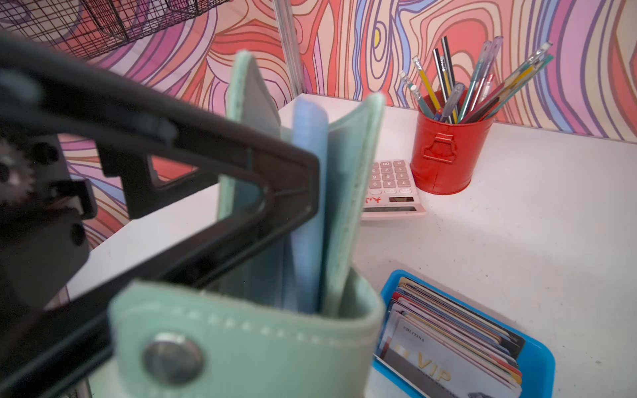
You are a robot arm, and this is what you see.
- camera range to point [337, 84]: 66.9 centimeters.
- viewer distance to point [482, 182]: 36.5 centimeters.
- larger camera distance point [91, 20] or point [518, 310]: Point [91, 20].
- measured depth of point [560, 136]: 40.4 centimeters.
